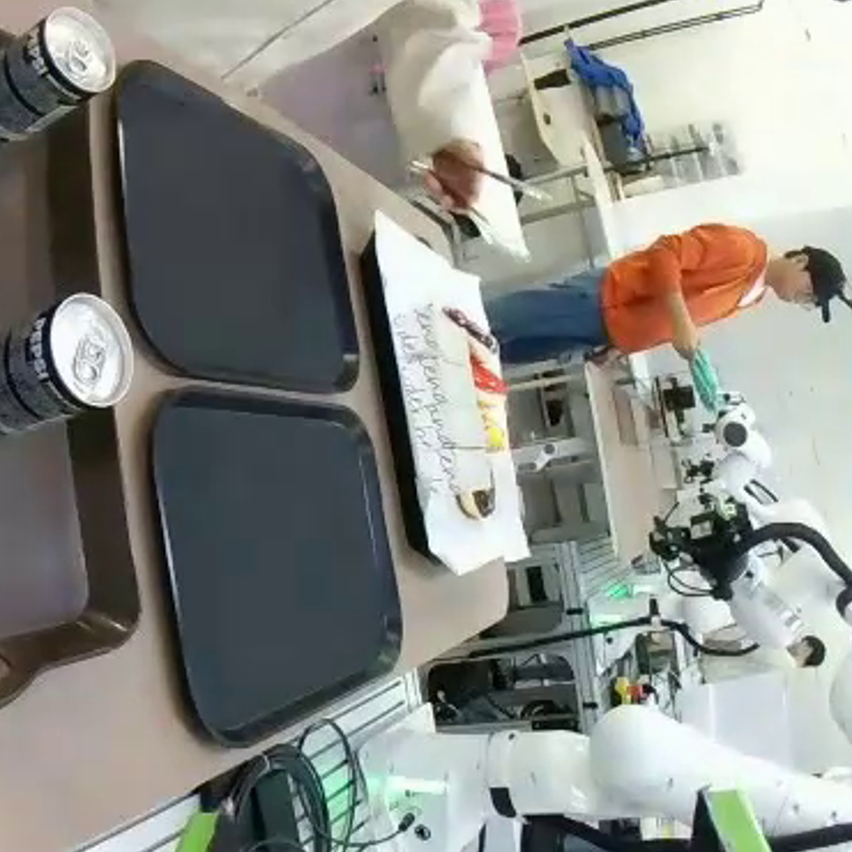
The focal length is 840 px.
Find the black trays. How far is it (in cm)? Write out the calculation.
Position in the image: (270, 563)
Edge pixels: (252, 398), (301, 716)
Size in pixels = sqrt((301 - 252)**2 + (716 - 398)**2) = 322 px
Actual size ~ 26.2 cm
Depth = focal length * actual size / size in pixels = 840 * 26.2 / 322 = 68.3 cm
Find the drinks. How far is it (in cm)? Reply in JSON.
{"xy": [24, 374], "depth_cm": 33.0}
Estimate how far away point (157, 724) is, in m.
0.52
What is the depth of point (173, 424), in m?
0.57
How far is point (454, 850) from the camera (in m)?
1.13
